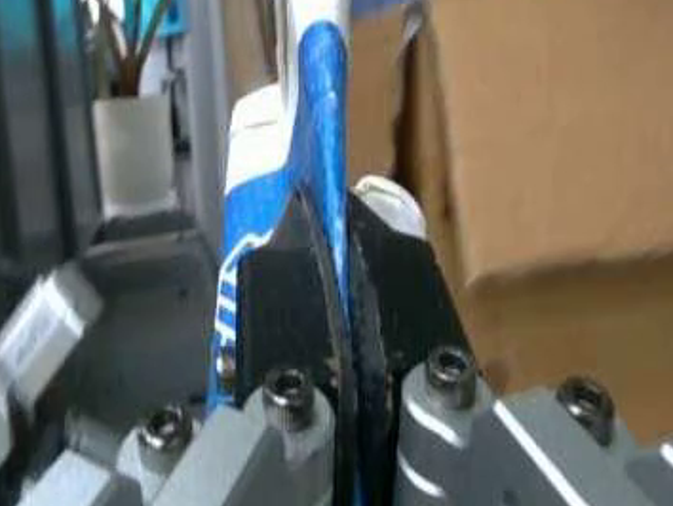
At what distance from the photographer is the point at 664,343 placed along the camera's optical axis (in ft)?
1.86

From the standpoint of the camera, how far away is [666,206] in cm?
48.6

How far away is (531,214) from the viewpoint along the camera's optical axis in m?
0.47

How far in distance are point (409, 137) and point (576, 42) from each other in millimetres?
138

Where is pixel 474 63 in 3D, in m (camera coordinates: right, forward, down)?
(0.101, 0.472, -0.106)

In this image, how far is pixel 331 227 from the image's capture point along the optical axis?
0.13m

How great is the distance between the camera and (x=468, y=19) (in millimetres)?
476

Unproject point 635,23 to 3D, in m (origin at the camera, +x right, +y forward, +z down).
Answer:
(0.232, 0.508, -0.135)

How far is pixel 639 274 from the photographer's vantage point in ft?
1.80

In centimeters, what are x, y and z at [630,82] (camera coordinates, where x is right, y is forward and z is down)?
(22.2, 49.8, -9.8)

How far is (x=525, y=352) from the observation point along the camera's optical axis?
21.32 inches

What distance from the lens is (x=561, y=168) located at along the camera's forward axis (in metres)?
0.48

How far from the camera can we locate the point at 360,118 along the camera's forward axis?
1.806 feet
